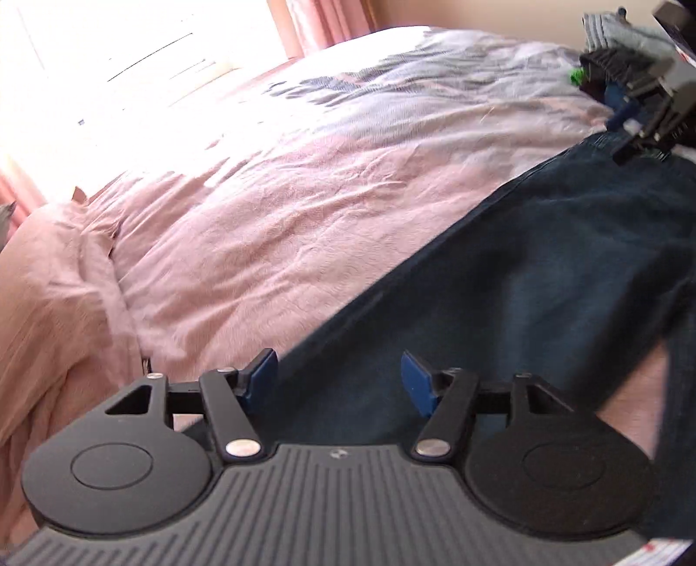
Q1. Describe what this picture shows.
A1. A gripper is over a bed with pink bedding and a dark piece of fabric spread across it, with another gripper and a pile of cloth at the upper right.

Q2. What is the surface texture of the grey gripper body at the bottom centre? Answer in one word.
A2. Ridged

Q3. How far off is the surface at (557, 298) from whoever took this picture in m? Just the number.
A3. 0.228

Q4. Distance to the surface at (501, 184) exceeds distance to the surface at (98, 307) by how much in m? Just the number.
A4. 0.100

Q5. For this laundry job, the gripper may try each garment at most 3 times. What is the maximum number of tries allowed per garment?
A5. 3 tries

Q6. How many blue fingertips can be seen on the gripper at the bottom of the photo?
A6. Two

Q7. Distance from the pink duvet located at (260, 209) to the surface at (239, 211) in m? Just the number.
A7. 0.036

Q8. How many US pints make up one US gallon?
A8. Eight pints

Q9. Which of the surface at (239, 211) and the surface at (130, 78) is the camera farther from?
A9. surface at (130, 78)

